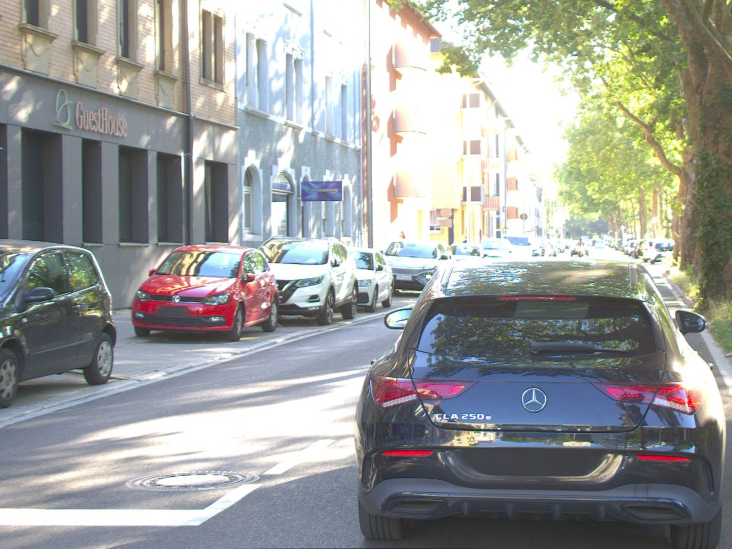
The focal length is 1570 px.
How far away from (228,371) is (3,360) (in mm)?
4916

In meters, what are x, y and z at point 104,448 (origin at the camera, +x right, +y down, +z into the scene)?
(-1.97, 1.31, 11.85)

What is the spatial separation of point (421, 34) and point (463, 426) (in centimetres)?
6671

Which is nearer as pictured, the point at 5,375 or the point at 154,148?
the point at 5,375

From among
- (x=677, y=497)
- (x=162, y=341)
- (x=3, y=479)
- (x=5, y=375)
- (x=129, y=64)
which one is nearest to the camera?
(x=677, y=497)

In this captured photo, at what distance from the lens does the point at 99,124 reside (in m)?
29.5

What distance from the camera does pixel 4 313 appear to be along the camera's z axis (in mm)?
14721

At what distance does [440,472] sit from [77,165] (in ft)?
74.3

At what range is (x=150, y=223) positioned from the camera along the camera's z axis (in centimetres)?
3333

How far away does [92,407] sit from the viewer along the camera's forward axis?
15097 millimetres

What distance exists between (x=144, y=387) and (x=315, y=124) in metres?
31.8

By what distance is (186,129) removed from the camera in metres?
35.0

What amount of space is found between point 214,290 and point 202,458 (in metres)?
12.6

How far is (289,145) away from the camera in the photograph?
45.1 metres

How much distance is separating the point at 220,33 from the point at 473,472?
3230cm

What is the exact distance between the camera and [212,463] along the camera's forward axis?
36.0ft

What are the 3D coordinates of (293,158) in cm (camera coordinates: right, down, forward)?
(-211, -337, 4572)

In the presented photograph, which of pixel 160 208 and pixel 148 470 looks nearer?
pixel 148 470

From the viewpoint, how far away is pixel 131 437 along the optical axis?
1244 centimetres

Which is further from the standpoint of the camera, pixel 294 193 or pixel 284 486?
pixel 294 193

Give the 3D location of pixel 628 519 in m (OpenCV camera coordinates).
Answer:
(1.10, 1.01, 6.56)

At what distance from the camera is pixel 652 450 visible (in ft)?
21.5

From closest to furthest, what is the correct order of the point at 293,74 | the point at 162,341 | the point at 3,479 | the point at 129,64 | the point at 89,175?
the point at 3,479, the point at 162,341, the point at 89,175, the point at 129,64, the point at 293,74
